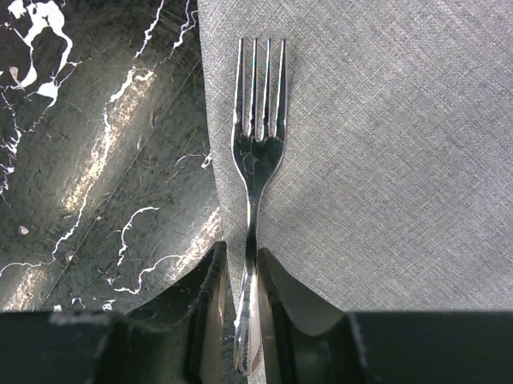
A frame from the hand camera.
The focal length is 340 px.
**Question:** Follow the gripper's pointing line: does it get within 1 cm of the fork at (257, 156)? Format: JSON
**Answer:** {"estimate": false}

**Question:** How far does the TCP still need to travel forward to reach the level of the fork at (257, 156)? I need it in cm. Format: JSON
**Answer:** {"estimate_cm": 2.8}

